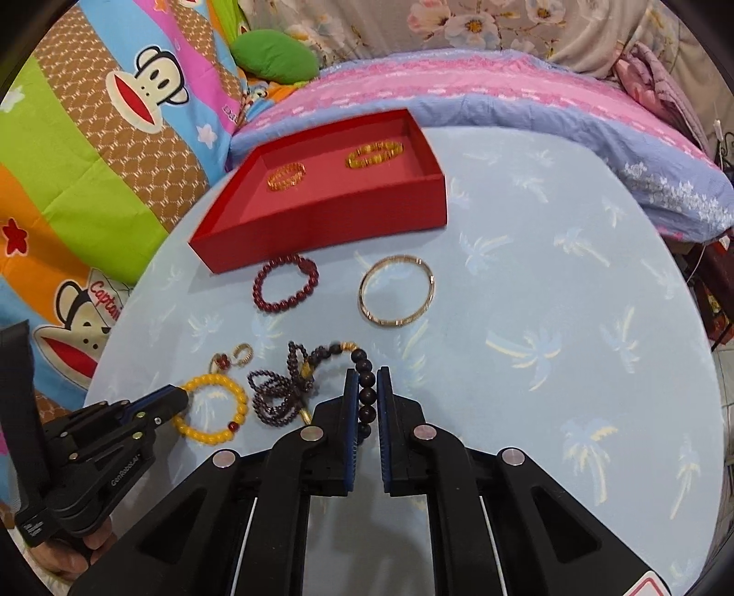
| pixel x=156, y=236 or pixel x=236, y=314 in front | pixel x=236, y=314 |
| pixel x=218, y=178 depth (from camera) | 48.1 centimeters |
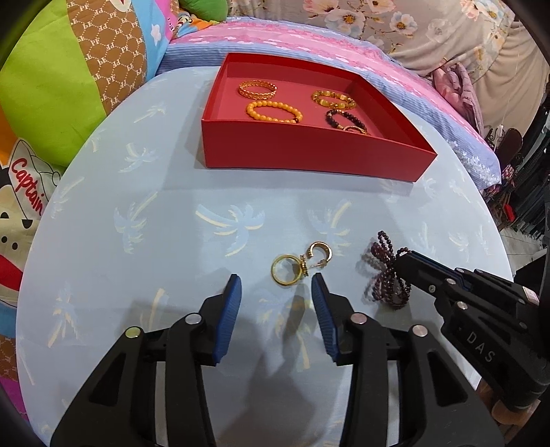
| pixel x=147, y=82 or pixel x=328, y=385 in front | pixel x=328, y=385 |
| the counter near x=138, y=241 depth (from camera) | 13.0 centimeters |
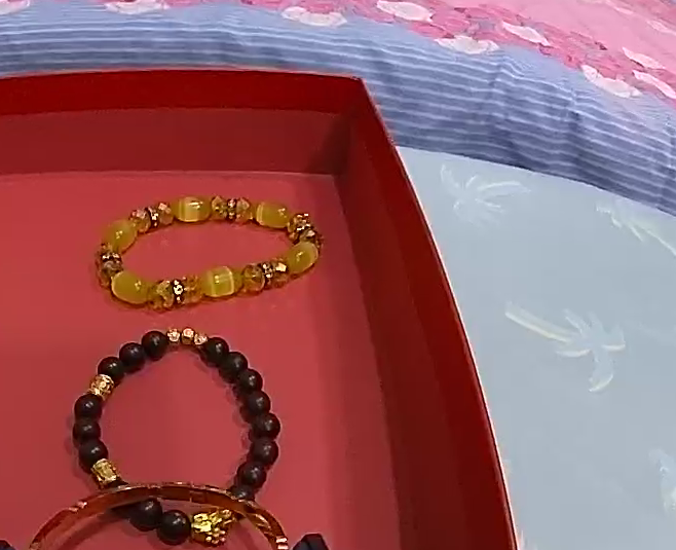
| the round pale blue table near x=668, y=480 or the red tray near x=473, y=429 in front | the red tray |
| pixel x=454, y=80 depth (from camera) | 34.2 centimeters |
